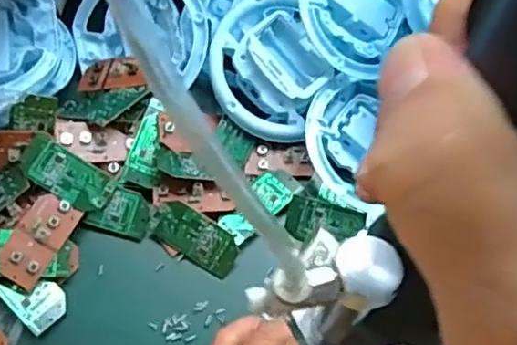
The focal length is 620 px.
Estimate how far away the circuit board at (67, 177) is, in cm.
40.3
